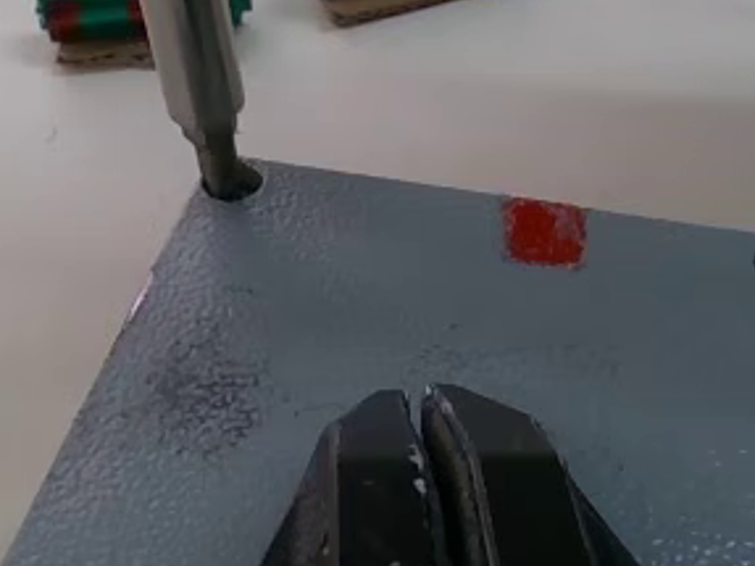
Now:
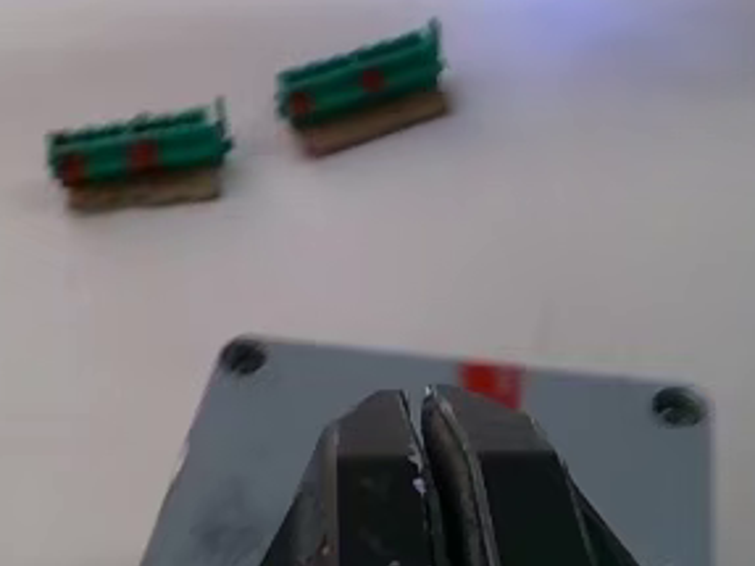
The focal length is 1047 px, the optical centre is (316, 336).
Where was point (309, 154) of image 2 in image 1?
[336, 22]
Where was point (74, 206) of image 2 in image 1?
[64, 60]
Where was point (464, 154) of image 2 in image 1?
[514, 30]
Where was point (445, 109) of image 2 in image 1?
out of view
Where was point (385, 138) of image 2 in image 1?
[425, 9]
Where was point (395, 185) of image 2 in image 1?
[434, 59]
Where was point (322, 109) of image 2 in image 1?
out of view
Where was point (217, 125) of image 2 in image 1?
out of view
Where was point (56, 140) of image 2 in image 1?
out of view
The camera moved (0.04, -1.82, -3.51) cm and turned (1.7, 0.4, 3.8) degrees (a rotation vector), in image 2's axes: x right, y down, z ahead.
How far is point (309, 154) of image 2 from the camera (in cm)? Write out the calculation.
In image 1: (336, 22)
Lens distortion: small
Corrected for the turn = (336, 22) rotated by (-1.7, -0.4, -3.8) degrees = (309, 55)
Disparity in y = 55 - 154 = -99 px
Pixels from centre = 55 - 336 = -281 px
Depth = (focal length * move down - pixels from centre * move ahead) / disparity = (1047 * (-1.82) - (-281) * (-3.51)) / (-99) = (-1905.54 - 986.31) / (-99) = -2891.85 / (-99) = 29.2 cm
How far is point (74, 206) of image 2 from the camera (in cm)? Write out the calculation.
In image 1: (64, 60)
Lens distortion: small
Corrected for the turn = (64, 60) rotated by (-1.7, -0.4, -3.8) degrees = (41, 110)
Disparity in y = 110 - 206 = -96 px
Pixels from centre = 110 - 336 = -226 px
Depth = (focal length * move down - pixels from centre * move ahead) / disparity = (1047 * (-1.82) - (-226) * (-3.51)) / (-96) = (-1905.54 - 793.26) / (-96) = -2698.8 / (-96) = 28.1 cm
